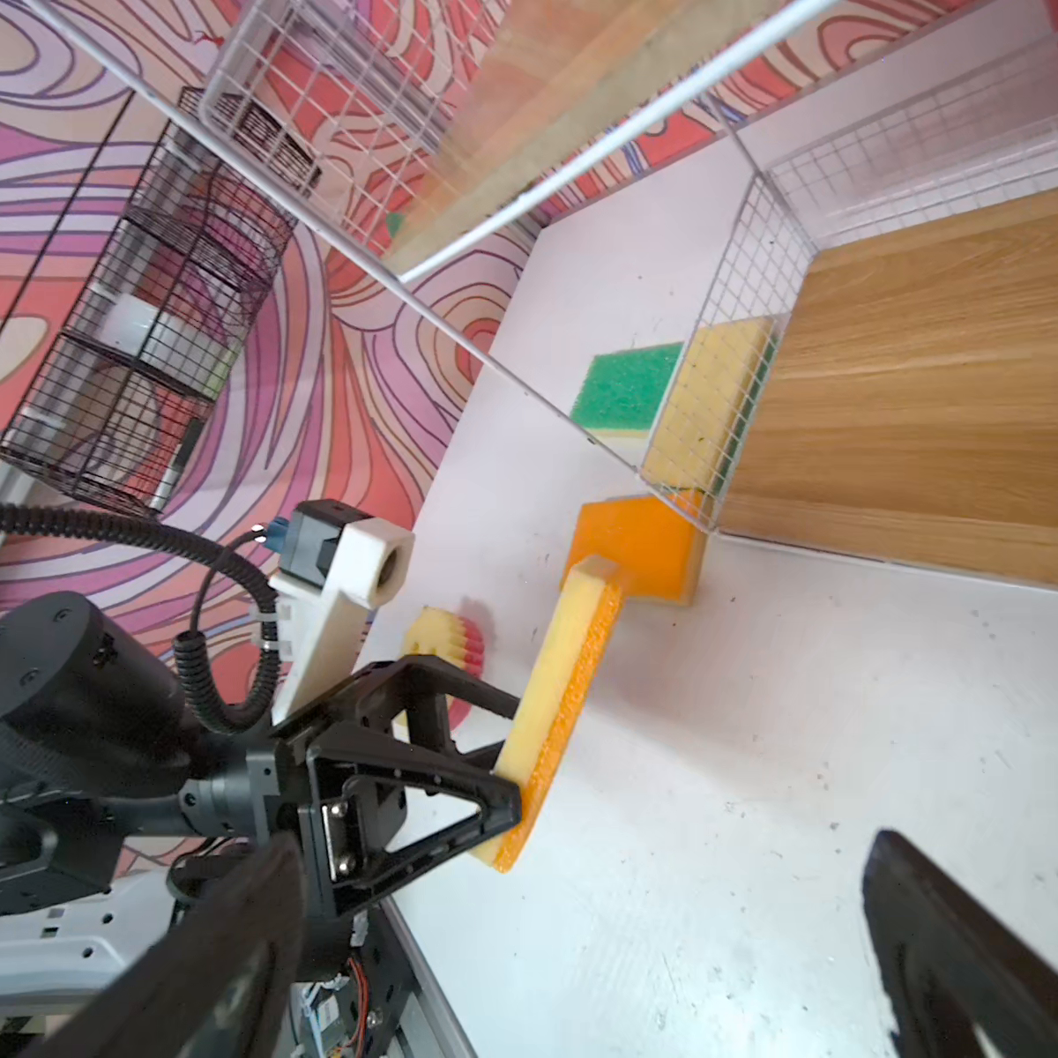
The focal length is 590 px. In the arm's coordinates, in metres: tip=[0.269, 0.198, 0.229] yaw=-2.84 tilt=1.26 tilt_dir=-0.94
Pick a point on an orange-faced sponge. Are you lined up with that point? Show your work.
Orange-faced sponge: at (587, 611)
Going straight down, the gripper lands at: (983, 941)
Gap right in the image ≈ -0.056 m
Gap up in the image ≈ 0.092 m
Image right, in the arm's axes = (cos(yaw), sin(yaw)) = (cos(-2.84), sin(-2.84)) = (-0.955, -0.297)
Image up, in the arm's axes = (-sin(yaw), cos(yaw)) = (0.297, -0.955)
Move = gap right × image right + gap up × image up = -0.056 × (-0.955, -0.297) + 0.092 × (0.297, -0.955) = (0.081, -0.071) m
Goal = tip + move = (0.269, 0.198) + (0.081, -0.071) = (0.350, 0.127) m
Distance to move = √(0.081² + (-0.071)²) = 0.108 m
Lined up (within 0.02 m)? 0.108 ≥ 0.02, so no
